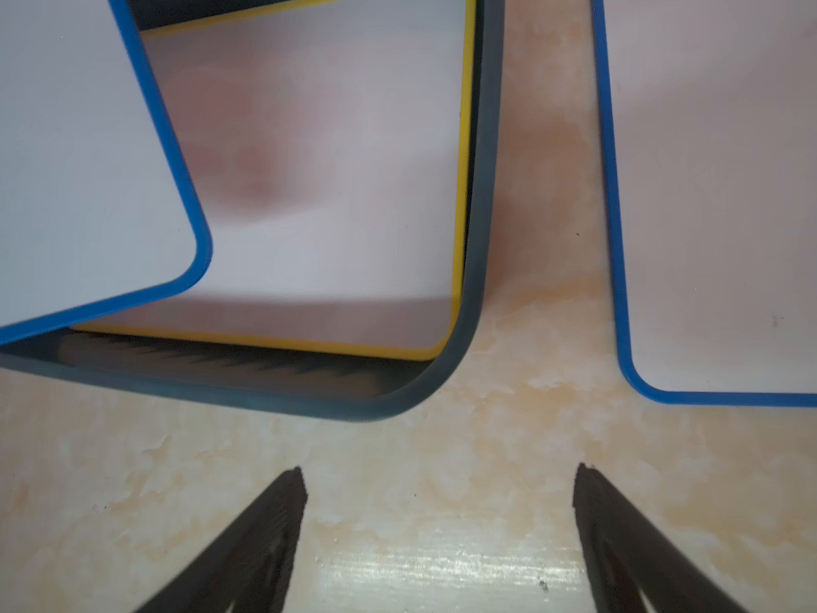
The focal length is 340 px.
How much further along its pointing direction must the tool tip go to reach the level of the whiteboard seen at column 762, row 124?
Around 12.9 centimetres to go.
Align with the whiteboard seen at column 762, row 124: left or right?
Looks like right.
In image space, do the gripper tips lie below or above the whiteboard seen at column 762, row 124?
The gripper tips appear below the whiteboard seen at column 762, row 124 in the 2D image.
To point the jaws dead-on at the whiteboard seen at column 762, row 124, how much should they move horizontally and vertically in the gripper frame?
Shift 16.4 centimetres to the right and 8.5 centimetres up.
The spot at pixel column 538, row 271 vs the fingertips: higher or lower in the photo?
The spot at pixel column 538, row 271 is higher in the photo.
